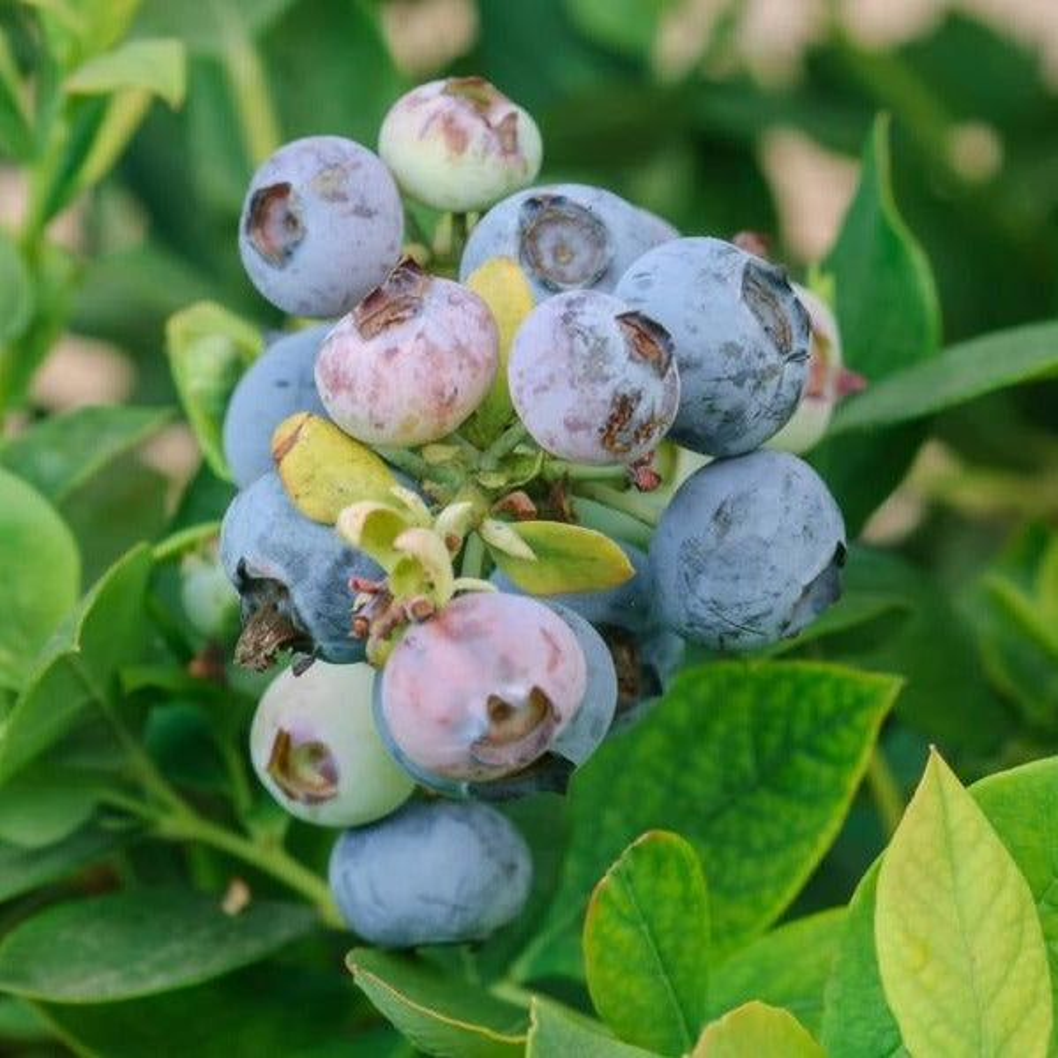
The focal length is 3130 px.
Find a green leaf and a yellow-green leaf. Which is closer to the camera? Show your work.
Green leaf: pixel (878, 329), depth ≈ 30.7 cm
Yellow-green leaf: pixel (650, 944), depth ≈ 23.8 cm
Comparison: 23.8 < 30.7
Answer: yellow-green leaf
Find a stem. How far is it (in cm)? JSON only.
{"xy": [255, 859], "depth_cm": 28.0}
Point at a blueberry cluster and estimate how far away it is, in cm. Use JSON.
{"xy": [497, 488], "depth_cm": 22.8}
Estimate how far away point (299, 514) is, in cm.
22.5
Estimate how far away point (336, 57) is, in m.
0.359
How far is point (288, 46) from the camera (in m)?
0.367
